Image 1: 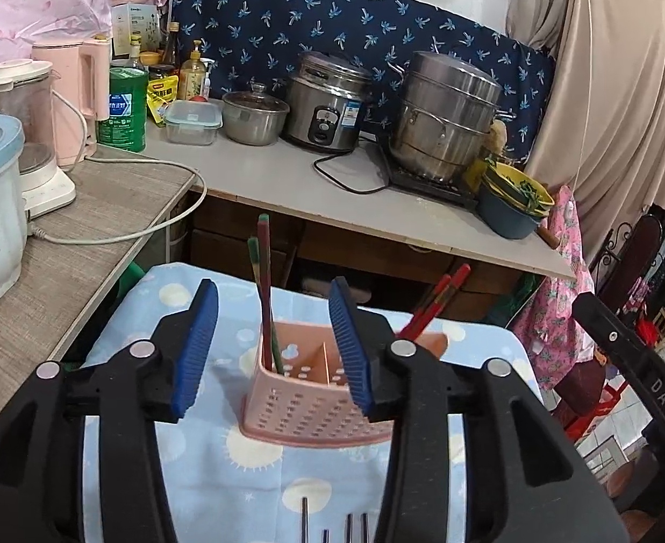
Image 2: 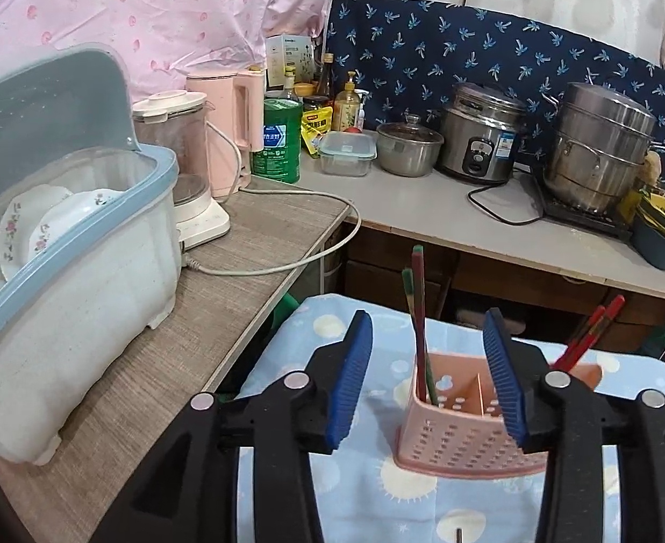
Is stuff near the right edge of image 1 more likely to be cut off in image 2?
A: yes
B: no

A: yes

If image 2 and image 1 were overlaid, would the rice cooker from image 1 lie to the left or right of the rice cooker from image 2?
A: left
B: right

A: left

